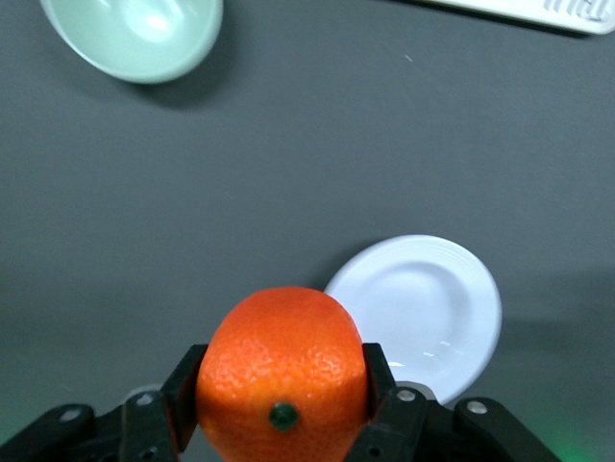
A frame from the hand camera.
Input: How far do you reckon the spot at pixel x=246, y=236 is from the spot at pixel x=458, y=244? Report lengths in inches.
Output: 9.9 in
Input: Which is more close to camera, the spot at pixel x=209, y=155 or the spot at pixel x=591, y=143?
Output: the spot at pixel x=209, y=155
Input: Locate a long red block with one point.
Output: This photo doesn't show any long red block.
Input: is there an orange here
True or false?
Output: true
